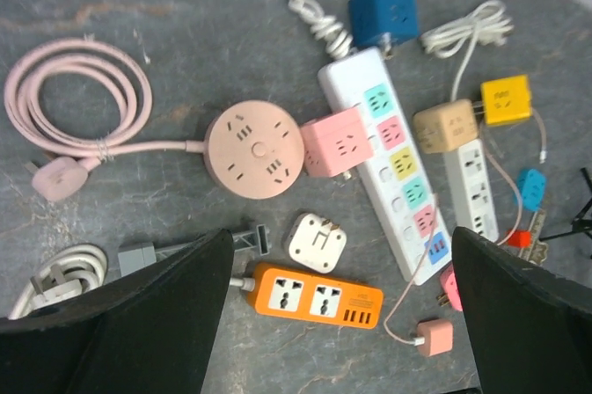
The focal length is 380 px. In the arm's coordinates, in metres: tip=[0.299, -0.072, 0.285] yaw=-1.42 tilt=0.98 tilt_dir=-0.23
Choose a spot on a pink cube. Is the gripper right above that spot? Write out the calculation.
Pink cube: at (335, 137)
Where the gripper would land: (211, 207)
Error right in the picture ≈ 0.115 m
Error up in the picture ≈ 0.072 m
Picture right, in the arm's axes = (cos(yaw), sin(yaw)) = (cos(-1.42), sin(-1.42)) = (0.150, -0.989)
Picture up, in the arm's axes = (-sin(yaw), cos(yaw)) = (0.989, 0.150)
Move = error right × picture right + error up × picture up = 0.115 × (0.150, -0.989) + 0.072 × (0.989, 0.150) = (0.088, -0.103) m
Goal = tip + move = (0.299, -0.072) + (0.088, -0.103) = (0.387, -0.175) m
Length of the move = √(0.088² + (-0.103)²) = 0.135 m
Lined up (within 0.02 m)? 0.135 ≥ 0.02, so no
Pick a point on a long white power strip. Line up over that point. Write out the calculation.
Long white power strip: at (354, 78)
Where the gripper would land: (211, 207)
Error right in the picture ≈ 0.154 m
Error up in the picture ≈ 0.146 m
Picture right, in the arm's axes = (cos(yaw), sin(yaw)) = (cos(-1.42), sin(-1.42)) = (0.150, -0.989)
Picture up, in the arm's axes = (-sin(yaw), cos(yaw)) = (0.989, 0.150)
Move = error right × picture right + error up × picture up = 0.154 × (0.150, -0.989) + 0.146 × (0.989, 0.150) = (0.167, -0.130) m
Goal = tip + move = (0.299, -0.072) + (0.167, -0.130) = (0.466, -0.202) m
Length of the move = √(0.167² + (-0.130)²) = 0.212 m
Lined up before moving (within 0.02 m)? 0.212 ≥ 0.02, so no
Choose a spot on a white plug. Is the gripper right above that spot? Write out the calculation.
White plug: at (317, 238)
Where the gripper would land: (211, 207)
Error right in the picture ≈ 0.114 m
Error up in the picture ≈ -0.039 m
Picture right, in the arm's axes = (cos(yaw), sin(yaw)) = (cos(-1.42), sin(-1.42)) = (0.150, -0.989)
Picture up, in the arm's axes = (-sin(yaw), cos(yaw)) = (0.989, 0.150)
Move = error right × picture right + error up × picture up = 0.114 × (0.150, -0.989) + (-0.039) × (0.989, 0.150) = (-0.021, -0.119) m
Goal = tip + move = (0.299, -0.072) + (-0.021, -0.119) = (0.278, -0.191) m
Length of the move = √((-0.021)² + (-0.119)²) = 0.121 m
Lined up (within 0.02 m)? 0.121 ≥ 0.02, so no
